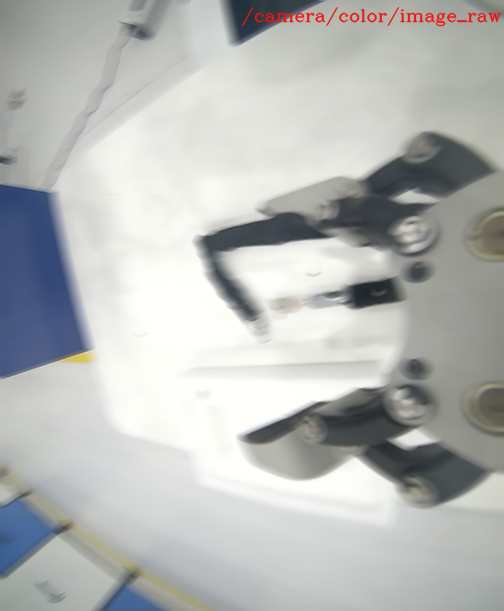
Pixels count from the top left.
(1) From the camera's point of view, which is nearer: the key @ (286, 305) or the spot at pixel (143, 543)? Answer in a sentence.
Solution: Comparing the key @ (286, 305) and the spot at pixel (143, 543), the smaller distance from the camera belongs to the key @ (286, 305).
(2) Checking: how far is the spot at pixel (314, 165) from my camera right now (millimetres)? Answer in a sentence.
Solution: The estimated depth of the spot at pixel (314, 165) from the camera is 248 mm.
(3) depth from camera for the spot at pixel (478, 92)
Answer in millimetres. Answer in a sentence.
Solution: The spot at pixel (478, 92) appears at a camera distance of 171 mm.
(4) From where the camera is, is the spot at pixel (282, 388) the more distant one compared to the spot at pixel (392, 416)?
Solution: yep
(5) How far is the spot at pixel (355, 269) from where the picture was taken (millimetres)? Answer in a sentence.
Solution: In this image, the depth of the spot at pixel (355, 269) is roughly 253 mm.
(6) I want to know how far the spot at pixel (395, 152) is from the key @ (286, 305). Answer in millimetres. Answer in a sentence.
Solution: The 3D distance between the spot at pixel (395, 152) and the key @ (286, 305) comes to 193 mm.
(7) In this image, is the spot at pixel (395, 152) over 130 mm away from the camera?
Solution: yep
